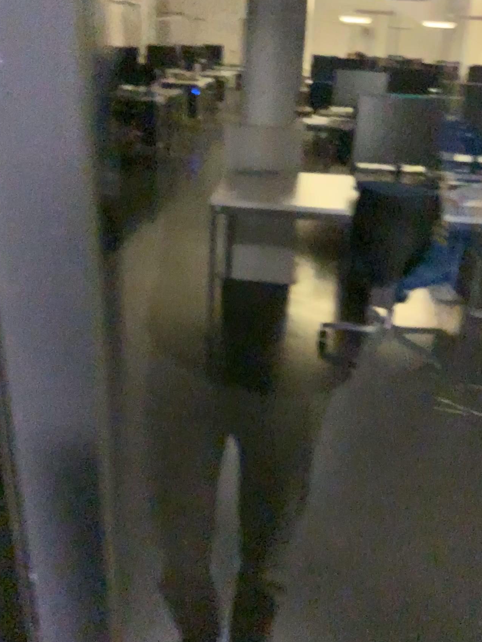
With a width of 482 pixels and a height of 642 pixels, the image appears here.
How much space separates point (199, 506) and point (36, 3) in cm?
160

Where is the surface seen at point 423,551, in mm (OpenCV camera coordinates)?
(568, 718, 1899)

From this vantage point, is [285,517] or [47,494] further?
[285,517]

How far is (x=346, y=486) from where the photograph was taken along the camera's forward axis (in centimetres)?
218

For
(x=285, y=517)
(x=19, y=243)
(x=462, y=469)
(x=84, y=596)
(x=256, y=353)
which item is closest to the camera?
(x=19, y=243)

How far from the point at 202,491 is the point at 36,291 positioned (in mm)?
1124

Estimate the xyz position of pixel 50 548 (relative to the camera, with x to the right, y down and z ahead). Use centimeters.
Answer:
(-14, 16, 44)

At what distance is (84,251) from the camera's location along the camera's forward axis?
1.34 feet

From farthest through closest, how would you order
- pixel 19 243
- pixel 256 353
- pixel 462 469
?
pixel 462 469
pixel 256 353
pixel 19 243

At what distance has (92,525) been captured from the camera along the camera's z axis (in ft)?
1.53

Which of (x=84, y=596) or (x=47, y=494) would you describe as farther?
(x=84, y=596)

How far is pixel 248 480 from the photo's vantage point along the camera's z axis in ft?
6.28

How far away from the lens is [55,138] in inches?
14.0

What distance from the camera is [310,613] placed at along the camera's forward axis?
1.68 m

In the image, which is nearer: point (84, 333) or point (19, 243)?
point (19, 243)

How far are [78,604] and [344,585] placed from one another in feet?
4.88

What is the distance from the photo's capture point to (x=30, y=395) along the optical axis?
383mm

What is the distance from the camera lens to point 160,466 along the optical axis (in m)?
2.18

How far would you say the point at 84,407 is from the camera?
43 cm

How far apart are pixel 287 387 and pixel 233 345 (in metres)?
0.11

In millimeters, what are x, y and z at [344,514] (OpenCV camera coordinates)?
(346, 649, 2043)

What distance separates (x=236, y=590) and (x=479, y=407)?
1530 millimetres

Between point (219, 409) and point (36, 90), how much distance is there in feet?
2.62
